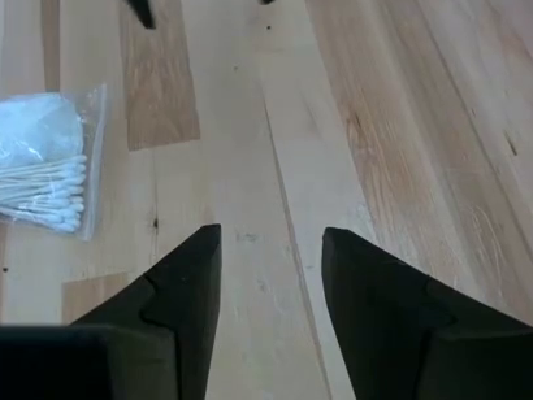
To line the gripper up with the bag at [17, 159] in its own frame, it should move 0.132 m to the left and 0.023 m down.
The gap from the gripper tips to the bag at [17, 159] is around 0.186 m.
